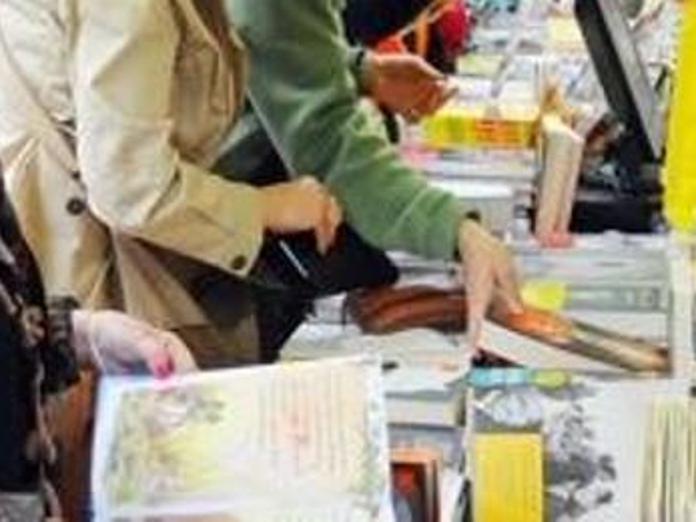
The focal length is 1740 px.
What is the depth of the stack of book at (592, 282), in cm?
213.5
